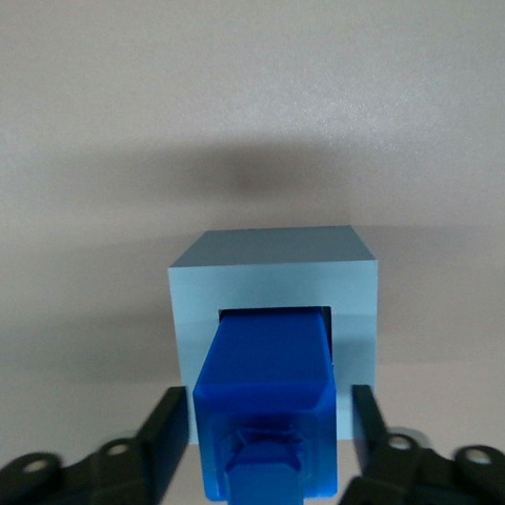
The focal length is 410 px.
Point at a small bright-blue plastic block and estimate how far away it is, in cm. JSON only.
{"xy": [264, 394], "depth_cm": 13.0}
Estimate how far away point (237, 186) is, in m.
0.24
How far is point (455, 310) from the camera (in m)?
0.26
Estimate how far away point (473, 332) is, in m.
0.27
